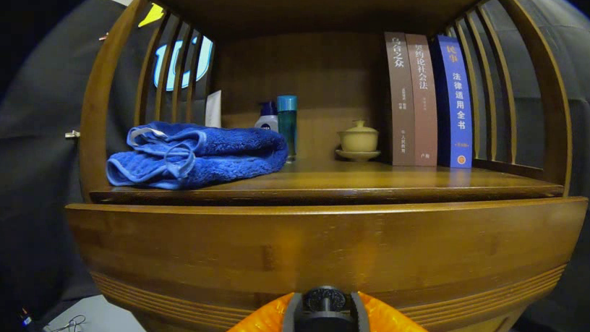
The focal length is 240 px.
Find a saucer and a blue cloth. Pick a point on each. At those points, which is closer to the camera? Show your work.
Saucer: pixel (360, 156), depth ≈ 39.7 cm
Blue cloth: pixel (205, 163), depth ≈ 17.2 cm
Depths: 17.2 < 39.7
Closer: blue cloth
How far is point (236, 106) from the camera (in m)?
0.450
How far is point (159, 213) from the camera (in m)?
0.128
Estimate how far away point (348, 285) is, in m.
0.137
